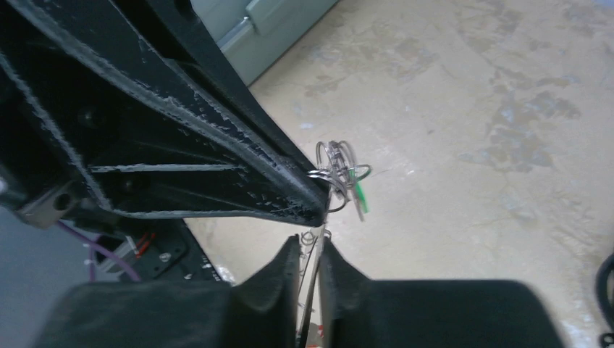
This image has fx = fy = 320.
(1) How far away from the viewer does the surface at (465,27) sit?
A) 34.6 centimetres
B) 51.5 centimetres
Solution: B
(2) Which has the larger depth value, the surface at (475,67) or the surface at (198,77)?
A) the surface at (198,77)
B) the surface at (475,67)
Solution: B
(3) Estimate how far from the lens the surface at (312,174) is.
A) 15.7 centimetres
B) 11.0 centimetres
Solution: B
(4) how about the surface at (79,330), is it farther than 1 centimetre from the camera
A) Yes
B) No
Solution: A
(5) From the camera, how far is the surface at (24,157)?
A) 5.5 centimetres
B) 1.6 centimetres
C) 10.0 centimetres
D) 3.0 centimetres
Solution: C
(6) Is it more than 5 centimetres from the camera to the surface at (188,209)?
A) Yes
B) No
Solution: A
